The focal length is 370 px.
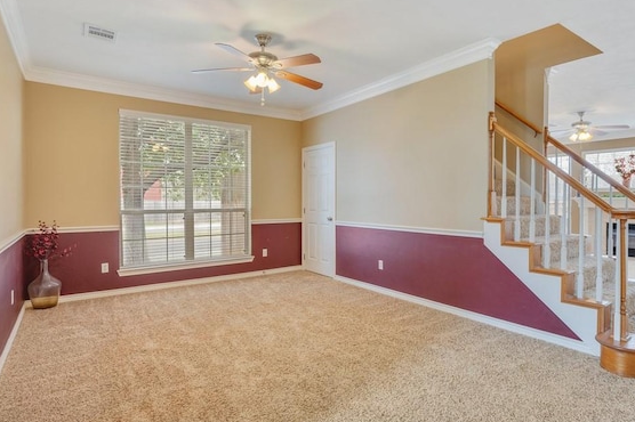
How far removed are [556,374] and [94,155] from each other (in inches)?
200

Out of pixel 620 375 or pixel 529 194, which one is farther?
pixel 529 194

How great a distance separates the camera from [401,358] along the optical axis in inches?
106

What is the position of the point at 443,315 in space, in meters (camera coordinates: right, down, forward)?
(1.28, 1.05, 3.69)

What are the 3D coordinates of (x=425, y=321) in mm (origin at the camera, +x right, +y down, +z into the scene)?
(1043, 1056, 3528)

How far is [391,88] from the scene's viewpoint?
4325mm

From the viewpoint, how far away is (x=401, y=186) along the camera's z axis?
4275 millimetres

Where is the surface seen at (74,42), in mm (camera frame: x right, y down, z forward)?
(-2208, -1542, 3425)

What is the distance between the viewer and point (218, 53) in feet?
11.8

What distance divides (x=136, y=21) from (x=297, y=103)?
2.73 metres

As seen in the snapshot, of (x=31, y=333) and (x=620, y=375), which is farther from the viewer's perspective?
(x=31, y=333)

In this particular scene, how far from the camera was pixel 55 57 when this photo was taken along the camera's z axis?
3.81 meters

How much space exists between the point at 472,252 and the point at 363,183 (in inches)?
69.3

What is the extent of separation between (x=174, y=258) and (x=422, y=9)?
4.19 metres

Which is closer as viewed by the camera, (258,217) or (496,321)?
(496,321)

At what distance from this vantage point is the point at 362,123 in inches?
189

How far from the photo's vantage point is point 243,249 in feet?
18.5

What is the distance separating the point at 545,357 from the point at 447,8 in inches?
106

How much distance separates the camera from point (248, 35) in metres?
3.19

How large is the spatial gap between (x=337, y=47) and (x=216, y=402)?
301 cm

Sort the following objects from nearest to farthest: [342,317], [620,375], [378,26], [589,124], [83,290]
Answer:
[620,375], [378,26], [342,317], [83,290], [589,124]

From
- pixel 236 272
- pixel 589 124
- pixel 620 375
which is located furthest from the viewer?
pixel 589 124

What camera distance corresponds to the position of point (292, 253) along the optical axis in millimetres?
6040
